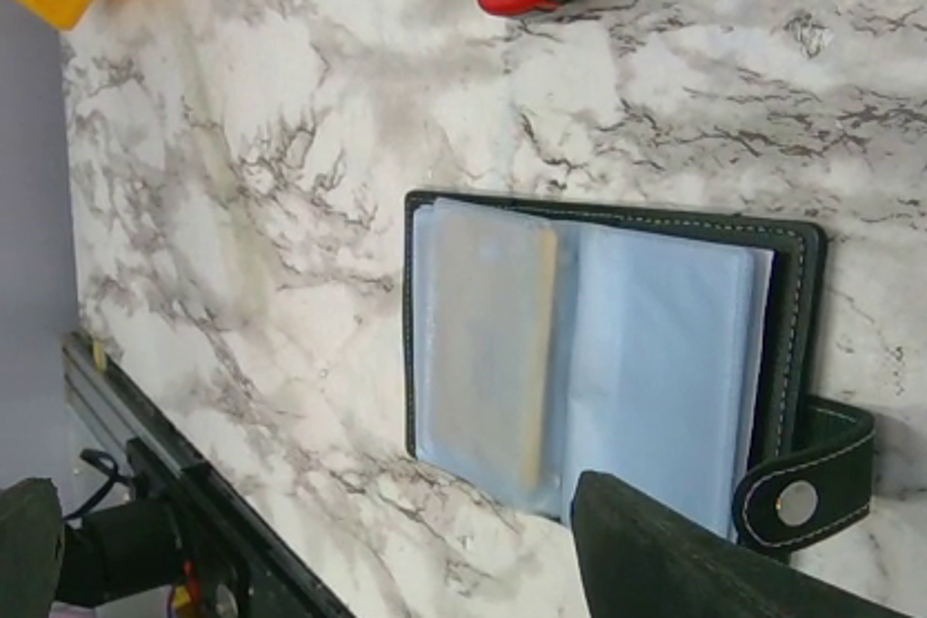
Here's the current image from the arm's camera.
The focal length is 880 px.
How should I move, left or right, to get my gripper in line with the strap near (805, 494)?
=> right
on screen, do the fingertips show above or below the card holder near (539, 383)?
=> below
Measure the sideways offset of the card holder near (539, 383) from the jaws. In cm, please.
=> 6.6 to the right
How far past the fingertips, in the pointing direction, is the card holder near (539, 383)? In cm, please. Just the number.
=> 9.3
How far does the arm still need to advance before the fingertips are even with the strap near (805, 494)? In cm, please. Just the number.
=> 1.5
